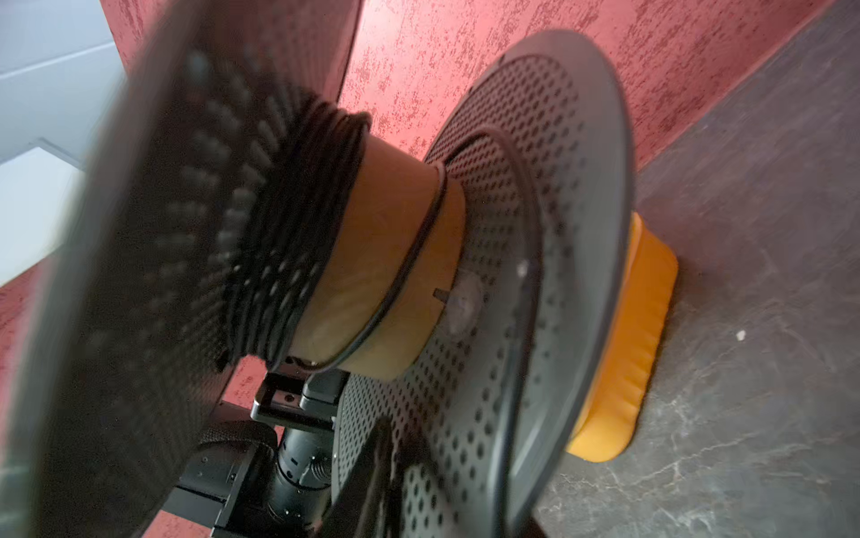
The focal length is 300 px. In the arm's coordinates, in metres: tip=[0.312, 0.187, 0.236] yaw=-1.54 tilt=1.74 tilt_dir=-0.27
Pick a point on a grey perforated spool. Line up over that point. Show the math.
Grey perforated spool: at (443, 449)
Spot straight below the gripper: below the picture
Offset right in the picture ≈ 0.013 m
Offset up in the picture ≈ -0.023 m (as if seen from straight overhead; perspective puts the point's pixel above the landing spot)
Picture right, in the arm's axes = (cos(yaw), sin(yaw)) = (cos(-1.54), sin(-1.54)) = (0.031, -1.000)
Picture up, in the arm's axes = (-sin(yaw), cos(yaw)) = (1.000, 0.031)
Move = offset right × picture right + offset up × picture up = 0.013 × (0.031, -1.000) + (-0.023) × (1.000, 0.031) = (-0.023, -0.014) m
Goal = tip + move = (0.312, 0.187) + (-0.023, -0.014) = (0.289, 0.173) m
Distance to move = √((-0.023)² + (-0.014)²) = 0.027 m
Lined up to begin with (within 0.02 m)? 0.027 ≥ 0.02, so no
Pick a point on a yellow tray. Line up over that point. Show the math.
Yellow tray: at (604, 427)
Spot straight below the gripper: below the picture
Offset right in the picture ≈ -0.011 m
Offset up in the picture ≈ 0.146 m
Picture right, in the arm's axes = (cos(yaw), sin(yaw)) = (cos(-1.54), sin(-1.54)) = (0.031, -1.000)
Picture up, in the arm's axes = (-sin(yaw), cos(yaw)) = (1.000, 0.031)
Move = offset right × picture right + offset up × picture up = -0.011 × (0.031, -1.000) + 0.146 × (1.000, 0.031) = (0.146, 0.016) m
Goal = tip + move = (0.312, 0.187) + (0.146, 0.016) = (0.458, 0.203) m
Distance to move = √(0.146² + 0.016²) = 0.147 m
Lined up to begin with (within 0.02 m)? 0.147 ≥ 0.02, so no
